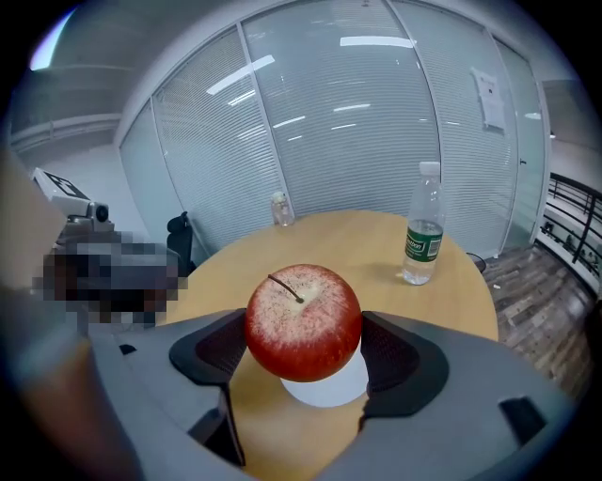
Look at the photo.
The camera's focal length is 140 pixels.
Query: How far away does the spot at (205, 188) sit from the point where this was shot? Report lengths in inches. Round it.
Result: 39
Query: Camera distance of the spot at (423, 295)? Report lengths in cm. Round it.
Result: 21
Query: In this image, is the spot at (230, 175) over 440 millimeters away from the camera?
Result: yes
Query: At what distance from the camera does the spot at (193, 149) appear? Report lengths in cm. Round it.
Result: 84
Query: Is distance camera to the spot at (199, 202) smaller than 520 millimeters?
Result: no
